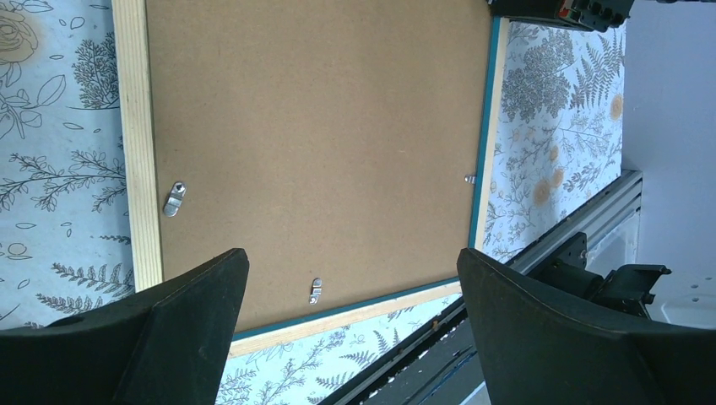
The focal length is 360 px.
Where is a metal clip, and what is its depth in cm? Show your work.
Position in the image: (177, 191)
Edge pixels: (168, 216), (181, 182)
Span in the image = sqrt((181 - 168)^2 + (216 - 182)^2) = 36 px
Actual span: about 2.4 cm
Distance from the camera = focal length * actual span / span in the image = 360 * 2.4 / 36 = 24.0 cm
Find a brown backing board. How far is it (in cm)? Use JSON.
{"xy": [317, 94], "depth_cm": 28.6}
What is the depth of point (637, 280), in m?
0.431
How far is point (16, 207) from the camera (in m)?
0.201
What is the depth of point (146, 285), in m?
0.233
